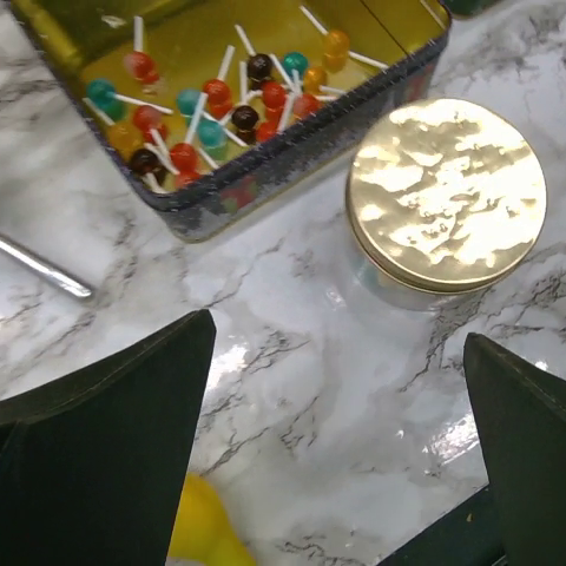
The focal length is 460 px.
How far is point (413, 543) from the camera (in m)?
0.217
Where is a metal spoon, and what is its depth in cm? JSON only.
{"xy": [52, 274], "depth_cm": 21.2}
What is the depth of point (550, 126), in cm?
27.5
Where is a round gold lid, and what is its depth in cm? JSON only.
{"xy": [446, 197], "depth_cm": 18.7}
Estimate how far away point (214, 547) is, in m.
0.192
